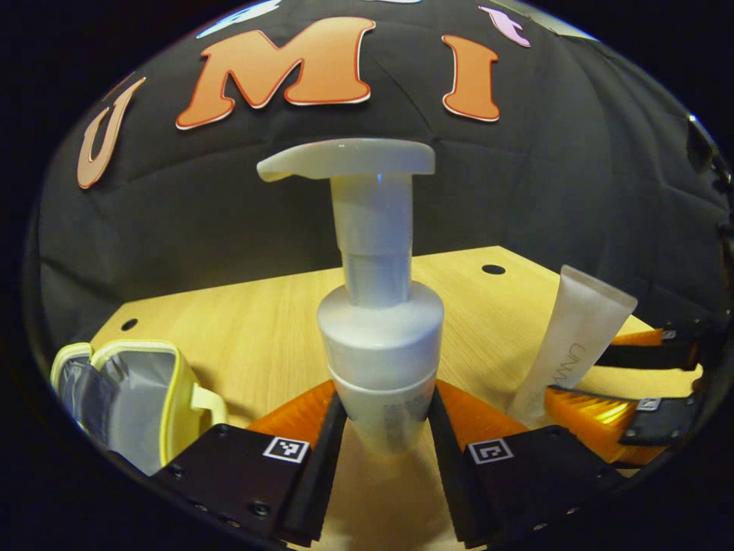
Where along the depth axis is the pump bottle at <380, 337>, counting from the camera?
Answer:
about 7.7 cm
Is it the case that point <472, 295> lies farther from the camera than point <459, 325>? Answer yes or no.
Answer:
yes
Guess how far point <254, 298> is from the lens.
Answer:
about 48.0 cm
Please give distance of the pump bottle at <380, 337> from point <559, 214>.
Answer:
about 93.0 cm
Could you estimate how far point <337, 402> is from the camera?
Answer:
about 11.2 cm
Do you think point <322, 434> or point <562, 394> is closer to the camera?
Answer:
point <322, 434>
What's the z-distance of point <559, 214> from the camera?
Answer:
about 65.1 cm
